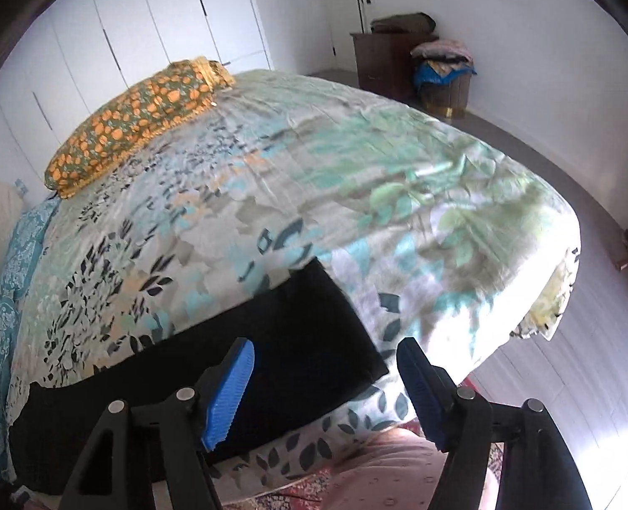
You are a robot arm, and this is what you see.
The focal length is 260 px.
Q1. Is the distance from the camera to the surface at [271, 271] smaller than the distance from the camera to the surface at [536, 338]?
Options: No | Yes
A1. Yes

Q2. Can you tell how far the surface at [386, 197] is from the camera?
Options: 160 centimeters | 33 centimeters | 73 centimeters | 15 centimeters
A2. 33 centimeters

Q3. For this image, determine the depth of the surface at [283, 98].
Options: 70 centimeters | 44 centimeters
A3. 70 centimeters

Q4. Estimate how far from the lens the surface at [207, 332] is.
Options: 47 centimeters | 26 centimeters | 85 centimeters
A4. 26 centimeters

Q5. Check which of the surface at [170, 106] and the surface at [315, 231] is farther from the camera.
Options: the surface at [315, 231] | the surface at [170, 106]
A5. the surface at [170, 106]

